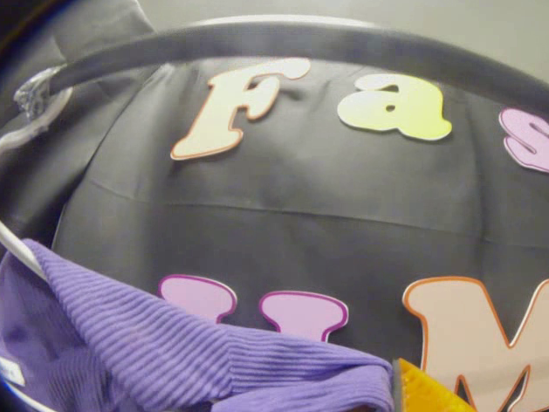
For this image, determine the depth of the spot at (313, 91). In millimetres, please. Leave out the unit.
588
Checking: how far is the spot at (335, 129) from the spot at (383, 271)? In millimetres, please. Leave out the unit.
312
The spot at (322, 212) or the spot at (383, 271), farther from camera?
spot at (322, 212)
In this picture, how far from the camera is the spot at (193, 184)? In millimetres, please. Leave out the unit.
503
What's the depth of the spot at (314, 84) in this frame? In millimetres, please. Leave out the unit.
605
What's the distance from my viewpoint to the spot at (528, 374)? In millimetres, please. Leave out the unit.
206
